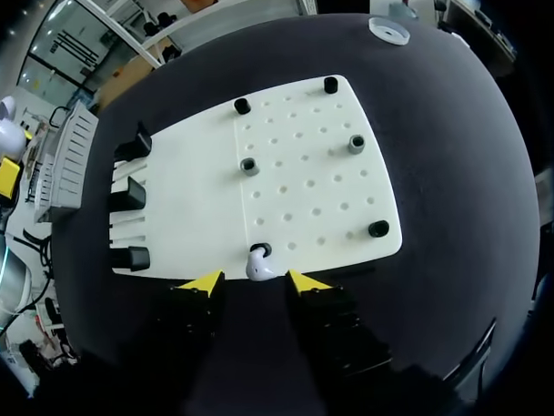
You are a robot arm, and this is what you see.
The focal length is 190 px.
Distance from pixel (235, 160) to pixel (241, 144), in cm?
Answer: 1.5 cm
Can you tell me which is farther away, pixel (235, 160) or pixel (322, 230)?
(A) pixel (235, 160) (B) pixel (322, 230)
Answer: A
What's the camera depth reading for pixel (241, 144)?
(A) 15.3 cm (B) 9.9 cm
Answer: A
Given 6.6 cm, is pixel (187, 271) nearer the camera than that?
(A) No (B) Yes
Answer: A
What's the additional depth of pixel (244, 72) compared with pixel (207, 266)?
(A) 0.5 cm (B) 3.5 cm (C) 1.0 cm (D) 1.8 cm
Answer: B
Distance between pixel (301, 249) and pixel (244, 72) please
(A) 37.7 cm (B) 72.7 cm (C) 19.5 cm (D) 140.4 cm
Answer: C
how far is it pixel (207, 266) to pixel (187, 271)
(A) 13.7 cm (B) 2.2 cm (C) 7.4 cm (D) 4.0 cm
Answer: B
